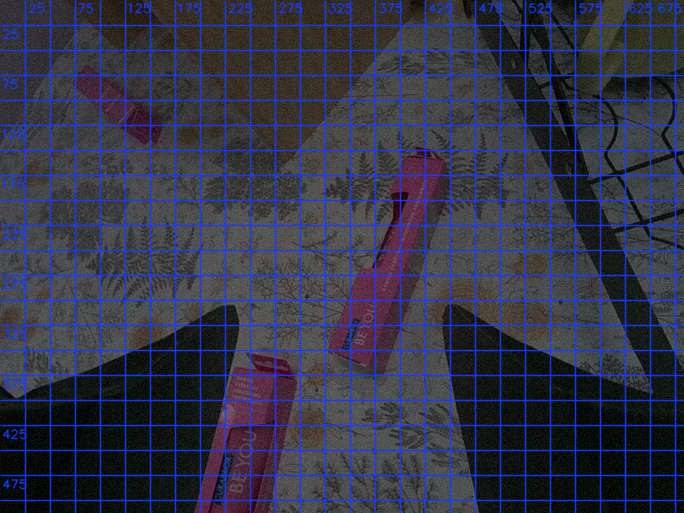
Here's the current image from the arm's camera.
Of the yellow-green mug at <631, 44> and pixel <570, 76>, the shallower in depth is the yellow-green mug at <631, 44>.
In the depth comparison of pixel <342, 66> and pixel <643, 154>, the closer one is pixel <643, 154>.
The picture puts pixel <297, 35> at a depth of 34.0 centimetres.
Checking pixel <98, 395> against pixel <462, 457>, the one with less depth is pixel <98, 395>.
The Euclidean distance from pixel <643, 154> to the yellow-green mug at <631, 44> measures 7.4 centimetres.
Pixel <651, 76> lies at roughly 28.2 centimetres from the camera.
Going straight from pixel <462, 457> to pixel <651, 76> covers 28.5 centimetres.
